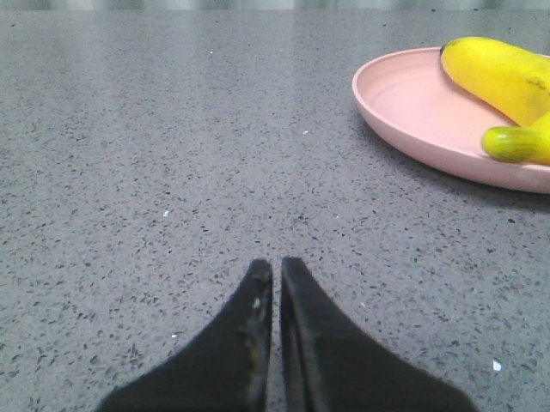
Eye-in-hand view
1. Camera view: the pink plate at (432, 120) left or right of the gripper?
right
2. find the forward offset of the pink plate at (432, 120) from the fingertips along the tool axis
21.1 cm
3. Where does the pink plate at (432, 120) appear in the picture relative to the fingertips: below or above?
above
